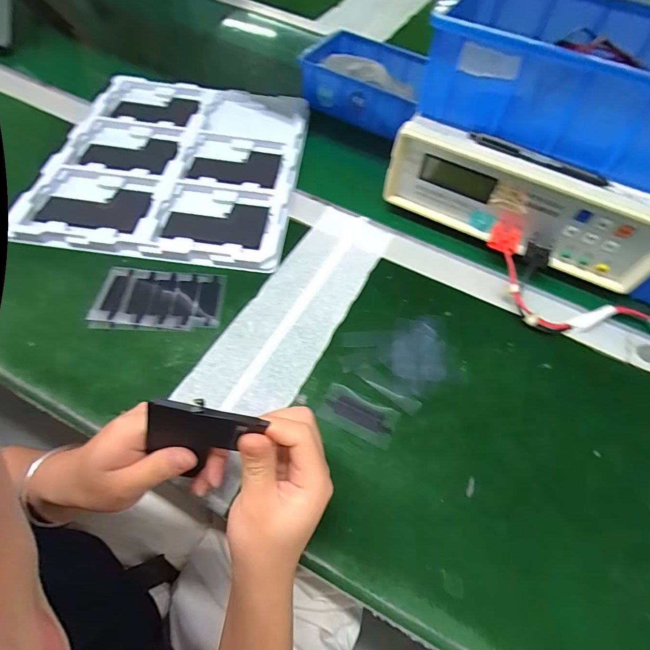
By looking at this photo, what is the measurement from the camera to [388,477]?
0.978 ft

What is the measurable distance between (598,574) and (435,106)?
43.8 centimetres

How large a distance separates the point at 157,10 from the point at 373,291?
923 millimetres

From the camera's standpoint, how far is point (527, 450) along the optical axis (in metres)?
0.317

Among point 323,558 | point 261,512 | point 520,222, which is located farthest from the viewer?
point 520,222

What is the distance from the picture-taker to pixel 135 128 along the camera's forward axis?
0.492m

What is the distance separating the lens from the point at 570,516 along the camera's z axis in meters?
0.292

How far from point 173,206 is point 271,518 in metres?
0.360

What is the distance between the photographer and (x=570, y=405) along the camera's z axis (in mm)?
345

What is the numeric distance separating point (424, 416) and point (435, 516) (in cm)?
8.0

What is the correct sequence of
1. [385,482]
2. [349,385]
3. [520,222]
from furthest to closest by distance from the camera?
[520,222] > [349,385] > [385,482]

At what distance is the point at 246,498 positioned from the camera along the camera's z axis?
21.7 cm

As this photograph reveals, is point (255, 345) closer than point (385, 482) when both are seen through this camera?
No

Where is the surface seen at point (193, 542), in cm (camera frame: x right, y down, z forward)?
(-15.7, 26.1, 44.8)

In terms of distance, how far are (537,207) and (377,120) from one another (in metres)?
0.279

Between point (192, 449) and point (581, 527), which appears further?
point (581, 527)

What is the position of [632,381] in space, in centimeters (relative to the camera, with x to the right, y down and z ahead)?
(30.2, 5.6, 36.5)

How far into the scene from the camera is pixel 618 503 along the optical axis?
0.301m

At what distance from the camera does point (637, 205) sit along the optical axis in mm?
349

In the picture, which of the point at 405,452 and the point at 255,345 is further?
the point at 255,345

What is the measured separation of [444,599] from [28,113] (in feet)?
2.343

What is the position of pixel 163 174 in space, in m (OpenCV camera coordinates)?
(-0.191, -0.178, 0.455)

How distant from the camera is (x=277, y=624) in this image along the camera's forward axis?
22.6 centimetres
